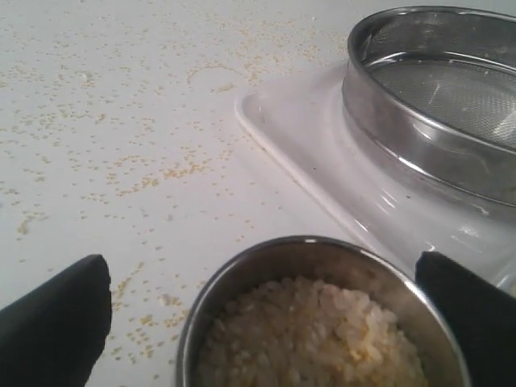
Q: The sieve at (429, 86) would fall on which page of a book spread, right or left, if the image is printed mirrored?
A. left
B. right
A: A
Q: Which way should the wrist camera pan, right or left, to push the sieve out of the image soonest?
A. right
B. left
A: B
